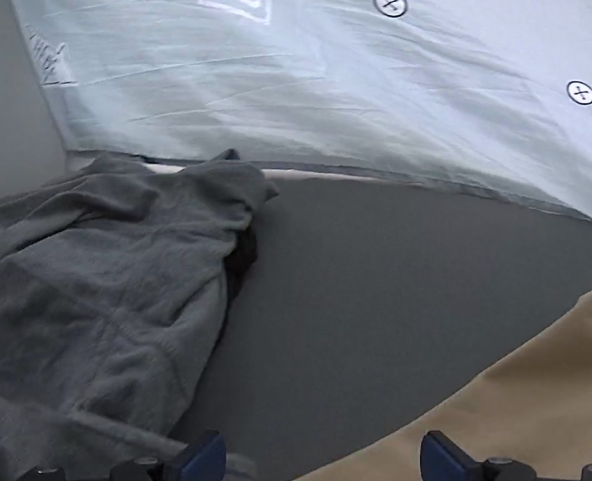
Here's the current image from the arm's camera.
The crumpled grey garment @ (30, 315) is at a depth of 9.4 inches.
The surface at (569, 68) has a depth from the camera of 13.7 inches.
The depth of the surface at (385, 70) is 16.6 inches.
In camera coordinates, the surface at (361, 357) has a depth of 11.7 inches.
In this image, the depth of the surface at (90, 321) is roughly 9.6 inches.
The z-distance from the camera to the surface at (163, 296) is 10.7 inches.
From the camera's viewpoint, the closer of the surface at (38, 156) and the surface at (420, 297) is the surface at (420, 297).
The direct distance between the crumpled grey garment @ (30, 315) and the surface at (385, 70) works out to 14.4 inches.
